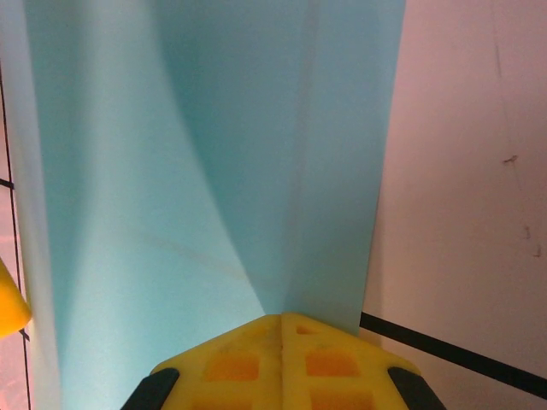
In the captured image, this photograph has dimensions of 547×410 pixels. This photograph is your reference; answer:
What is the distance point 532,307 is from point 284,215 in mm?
56

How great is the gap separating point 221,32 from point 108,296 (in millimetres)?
121

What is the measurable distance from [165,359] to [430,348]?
10.3 centimetres

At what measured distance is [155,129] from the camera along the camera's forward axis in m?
0.117

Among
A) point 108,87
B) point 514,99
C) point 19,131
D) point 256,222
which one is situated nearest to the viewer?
point 514,99

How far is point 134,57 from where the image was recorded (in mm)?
118

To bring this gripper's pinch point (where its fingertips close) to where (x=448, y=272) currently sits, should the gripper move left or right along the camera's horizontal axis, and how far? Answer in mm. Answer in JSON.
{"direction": "right", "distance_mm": 34}

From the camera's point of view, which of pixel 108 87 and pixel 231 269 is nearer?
pixel 231 269

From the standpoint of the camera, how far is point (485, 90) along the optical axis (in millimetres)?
61

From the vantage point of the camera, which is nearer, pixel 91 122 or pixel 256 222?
pixel 256 222

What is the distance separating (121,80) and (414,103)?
10.5cm

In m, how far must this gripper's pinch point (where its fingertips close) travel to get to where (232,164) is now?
0.050

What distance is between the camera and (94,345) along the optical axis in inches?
6.54

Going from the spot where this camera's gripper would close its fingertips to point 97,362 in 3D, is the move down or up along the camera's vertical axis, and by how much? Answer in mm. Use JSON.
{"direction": "down", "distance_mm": 43}

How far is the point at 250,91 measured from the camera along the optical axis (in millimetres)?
91

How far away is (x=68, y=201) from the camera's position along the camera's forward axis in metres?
0.161

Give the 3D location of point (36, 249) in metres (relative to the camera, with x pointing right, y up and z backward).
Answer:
(-0.137, -0.024, -0.193)

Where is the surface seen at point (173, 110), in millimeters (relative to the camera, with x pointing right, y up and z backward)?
(-32, 32, -110)

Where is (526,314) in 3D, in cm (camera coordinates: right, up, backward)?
(4.7, -2.0, -6.2)

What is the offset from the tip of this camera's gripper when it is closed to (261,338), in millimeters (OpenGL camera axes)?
(-5, 5, 17)

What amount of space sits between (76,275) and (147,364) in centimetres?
6.2

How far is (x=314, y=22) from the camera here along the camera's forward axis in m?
0.078

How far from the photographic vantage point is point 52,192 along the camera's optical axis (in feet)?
0.559

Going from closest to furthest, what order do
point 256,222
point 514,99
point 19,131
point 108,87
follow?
point 514,99
point 256,222
point 108,87
point 19,131

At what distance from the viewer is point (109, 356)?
159 mm

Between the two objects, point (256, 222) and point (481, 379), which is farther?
point (256, 222)

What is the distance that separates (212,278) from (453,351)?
70 millimetres
